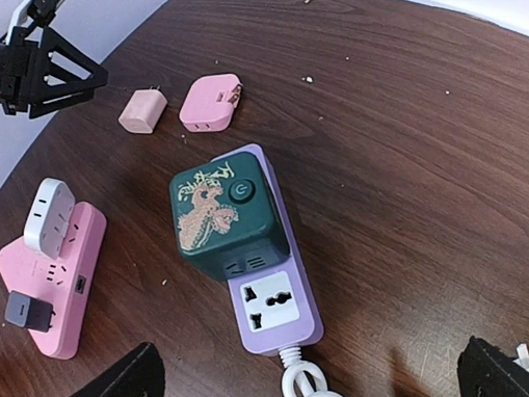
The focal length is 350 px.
Query: In image terms, which way, right or left, should the gripper shift to go from the white plug at (46,228) over to the pink socket block at (142,111)?
Result: right
Query: Quick one, camera's view: which side of the dark green plug at (229,228) is farther from the gripper, left or right?
Result: left
Query: In a left-right flipped copy of this picture, which side would the dark green plug at (229,228) be on relative to the white plug at (46,228), left or right?
Result: left
Query: Relative to the pink socket block at (142,111), does the gripper go toward or away from it when sliding slightly right in the camera's view?
Result: away from
Query: If the rule is 'grab the pink socket block at (142,111) unless it is closer to the camera than the dark green plug at (229,228)', should the pink socket block at (142,111) be grabbed?
Result: yes
Query: To touch the pink socket block at (142,111), would the camera have to travel farther than the dark green plug at (229,228) is from it?
Result: yes
